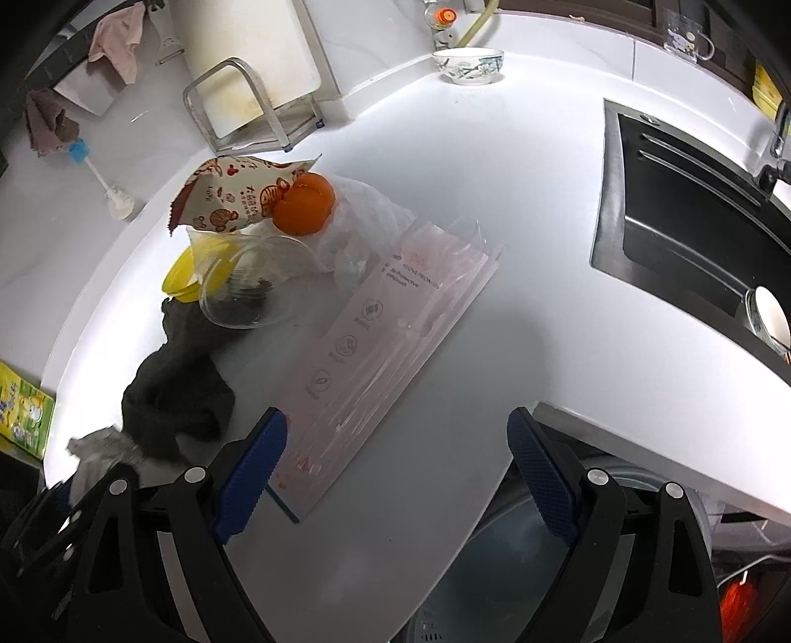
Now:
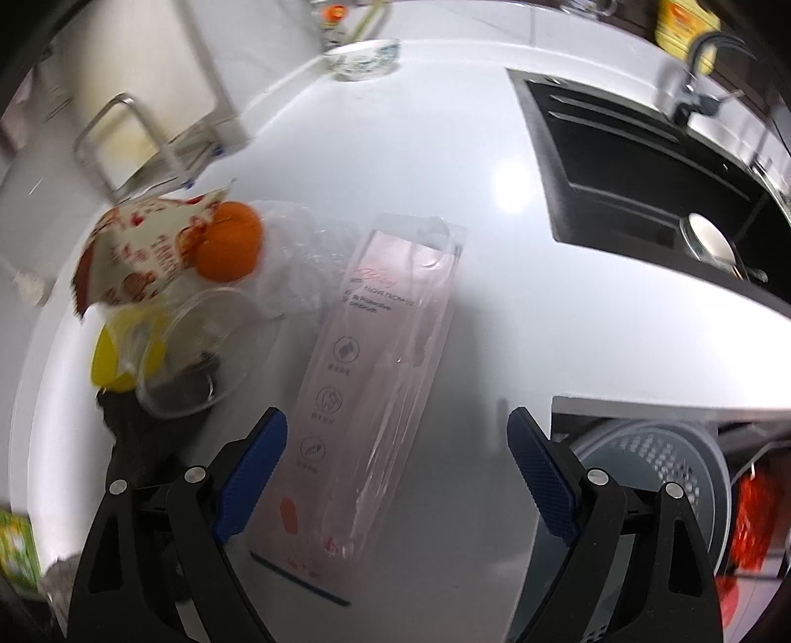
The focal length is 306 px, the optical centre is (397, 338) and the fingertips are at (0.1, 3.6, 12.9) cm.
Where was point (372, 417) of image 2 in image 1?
[373, 365]
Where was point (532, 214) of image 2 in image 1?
[579, 236]
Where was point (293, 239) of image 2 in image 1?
[357, 214]
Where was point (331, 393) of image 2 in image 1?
[350, 340]
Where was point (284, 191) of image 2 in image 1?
[368, 172]
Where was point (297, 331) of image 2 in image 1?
[339, 287]
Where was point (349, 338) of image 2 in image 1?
[376, 301]
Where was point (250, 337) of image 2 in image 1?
[303, 284]
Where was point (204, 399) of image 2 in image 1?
[249, 321]
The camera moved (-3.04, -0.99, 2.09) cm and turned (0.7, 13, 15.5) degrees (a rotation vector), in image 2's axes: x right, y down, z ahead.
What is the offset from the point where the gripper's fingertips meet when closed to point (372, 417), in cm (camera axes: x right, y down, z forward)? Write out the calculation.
Same point in image 1: (373, 365)
Lens distortion: small
Without the rotation = (373, 365) rotated by (-0.7, -13, -15.5) degrees = (311, 385)
Parallax in x = 311 - 372 = -61 px
Pixels from centre = 311 - 397 = -86 px
Depth = (focal length * move right - pixels from centre * move ahead) / parallax = (306 * (-3.04) - (-86) * 2.09) / (-61) = (-930.24 - (-179.74)) / (-61) = -750.5 / (-61) = 12.3 cm
Right of the camera = (x - centre x) * depth / focal length = (372 - 397) * 12.3 / 306 = -1.0 cm
Down from the camera = (y - centre y) * depth / focal length = (417 - 338) * 12.3 / 306 = 3.2 cm
Offset = (right, down, depth) - fingertips = (-1.0, 3.2, 12.3) - (0.1, 3.6, 12.9) = (-1.1, -0.4, -0.6) cm
Between the fingers? yes
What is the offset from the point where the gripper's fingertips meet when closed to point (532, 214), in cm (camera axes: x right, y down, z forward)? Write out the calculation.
Same point in image 1: (579, 236)
Lens distortion: too large to triangulate
Estimated depth ~ 17.4 cm
Right of the camera ~ 8.8 cm
Down from the camera ~ -8.1 cm
Offset = (right, down, depth) - fingertips = (8.8, -8.1, 17.4) - (0.1, 3.6, 12.9) = (8.7, -11.7, 4.5) cm
Between the fingers? no
